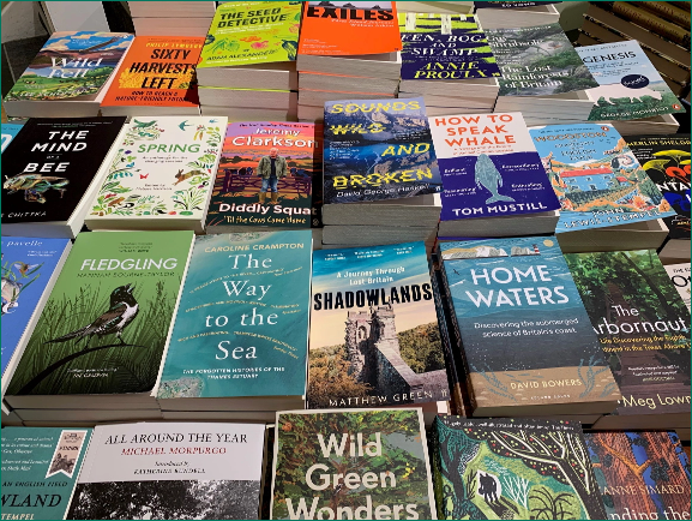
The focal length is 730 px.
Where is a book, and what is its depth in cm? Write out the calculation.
Location: (103, 323)
Endpoints: (43, 407), (168, 232)
Size in pixels = √((168 - 43)² + (407 - 232)²) = 215 px
True size ≈ 20.5 cm
Depth = focal length · true size / size in pixels = 730 · 20.5 / 215 = 69.6 cm
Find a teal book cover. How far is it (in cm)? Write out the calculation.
Location: (242, 318)
Endpoints: (208, 396), (281, 232)
Size in pixels = √((281 - 208)² + (396 - 232)²) = 180 px
True size ≈ 17.4 cm
Depth = focal length · true size / size in pixels = 730 · 17.4 / 180 = 70.6 cm
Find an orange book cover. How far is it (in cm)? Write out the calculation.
Location: (157, 73)
Endpoints: (101, 103), (200, 52)
Size in pixels = √((200 - 101)² + (103 - 52)²) = 111 px
True size ≈ 14.6 cm
Depth = focal length · true size / size in pixels = 730 · 14.6 / 111 = 96.0 cm
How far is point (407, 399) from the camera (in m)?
0.66
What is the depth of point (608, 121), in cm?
92.9
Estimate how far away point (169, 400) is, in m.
0.65
